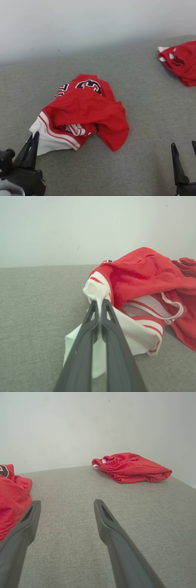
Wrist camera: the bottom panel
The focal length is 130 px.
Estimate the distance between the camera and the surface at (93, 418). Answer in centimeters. Somewhere near 57.5 cm.
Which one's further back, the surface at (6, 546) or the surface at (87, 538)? The surface at (87, 538) is further away.
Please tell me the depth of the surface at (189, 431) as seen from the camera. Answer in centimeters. 71.9 cm from the camera.
